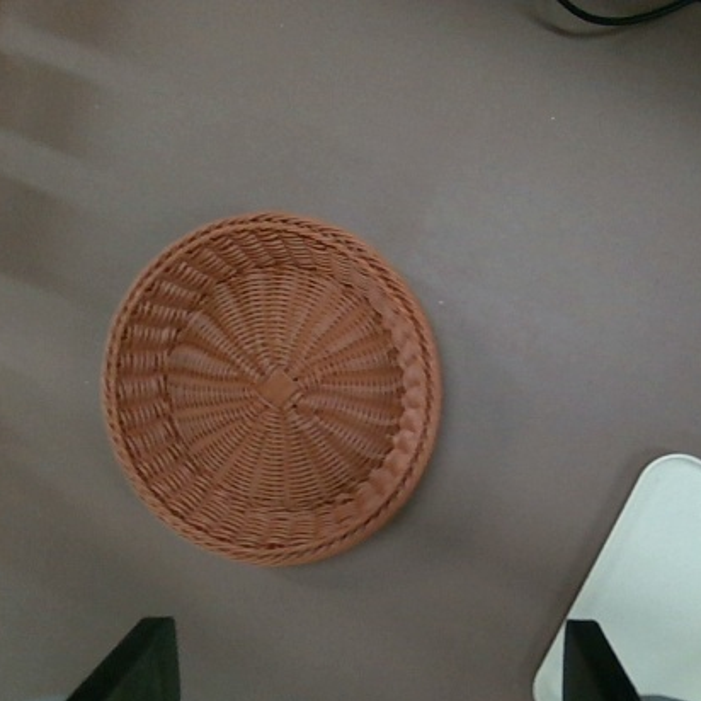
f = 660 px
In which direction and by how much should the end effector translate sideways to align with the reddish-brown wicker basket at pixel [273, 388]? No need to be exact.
Left: 12 cm.
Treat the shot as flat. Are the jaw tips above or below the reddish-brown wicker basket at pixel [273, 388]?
Below.
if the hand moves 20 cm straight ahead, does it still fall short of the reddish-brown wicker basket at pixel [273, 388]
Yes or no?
Yes.
